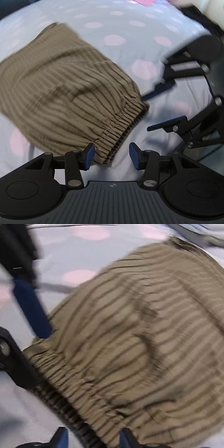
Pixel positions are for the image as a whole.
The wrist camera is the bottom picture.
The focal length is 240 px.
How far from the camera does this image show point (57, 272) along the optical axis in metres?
0.33

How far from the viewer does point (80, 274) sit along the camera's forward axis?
1.115 ft

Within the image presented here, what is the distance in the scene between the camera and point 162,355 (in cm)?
21.0

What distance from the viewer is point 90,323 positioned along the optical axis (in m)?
0.23

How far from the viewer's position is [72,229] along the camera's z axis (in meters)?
0.43

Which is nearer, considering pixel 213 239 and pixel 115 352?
pixel 115 352

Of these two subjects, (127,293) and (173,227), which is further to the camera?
(173,227)

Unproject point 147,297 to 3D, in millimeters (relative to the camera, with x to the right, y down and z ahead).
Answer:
(39, -43, 261)

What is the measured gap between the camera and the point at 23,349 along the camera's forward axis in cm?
23.6

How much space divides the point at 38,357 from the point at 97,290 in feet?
0.32

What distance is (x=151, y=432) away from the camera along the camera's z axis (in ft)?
0.61

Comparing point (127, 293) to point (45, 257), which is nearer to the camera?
point (127, 293)

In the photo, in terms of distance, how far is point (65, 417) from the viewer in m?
0.20

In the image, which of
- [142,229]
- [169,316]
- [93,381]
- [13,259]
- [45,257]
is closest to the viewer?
[13,259]

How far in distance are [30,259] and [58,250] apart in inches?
8.00

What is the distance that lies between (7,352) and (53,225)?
1.181ft

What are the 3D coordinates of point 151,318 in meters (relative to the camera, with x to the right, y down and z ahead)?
(0.039, -0.018, 0.241)

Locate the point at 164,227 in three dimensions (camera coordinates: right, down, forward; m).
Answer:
(0.131, -0.275, 0.552)

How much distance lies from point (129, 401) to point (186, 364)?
0.07 metres

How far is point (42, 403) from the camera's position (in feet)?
0.67

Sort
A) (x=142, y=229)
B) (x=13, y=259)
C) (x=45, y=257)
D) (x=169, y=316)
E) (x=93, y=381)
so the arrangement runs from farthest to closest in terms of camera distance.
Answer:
(x=142, y=229) → (x=45, y=257) → (x=169, y=316) → (x=93, y=381) → (x=13, y=259)

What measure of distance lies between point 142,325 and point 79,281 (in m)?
0.13

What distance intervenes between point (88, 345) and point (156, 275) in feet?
0.50
